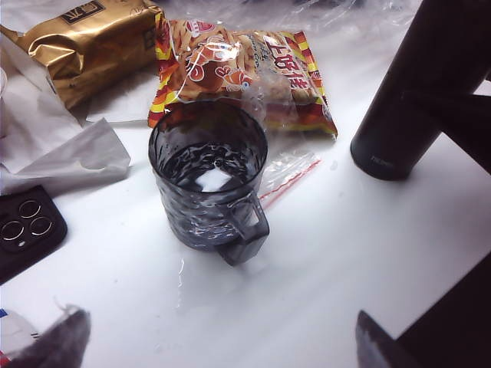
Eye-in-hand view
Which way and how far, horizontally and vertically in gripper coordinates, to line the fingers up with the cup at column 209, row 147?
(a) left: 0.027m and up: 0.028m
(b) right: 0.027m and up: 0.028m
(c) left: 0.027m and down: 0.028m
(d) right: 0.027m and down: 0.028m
c
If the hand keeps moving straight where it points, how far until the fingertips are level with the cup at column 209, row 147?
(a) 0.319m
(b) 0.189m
b
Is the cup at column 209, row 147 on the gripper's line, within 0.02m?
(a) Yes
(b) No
b
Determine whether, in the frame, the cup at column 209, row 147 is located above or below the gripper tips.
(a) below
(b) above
b
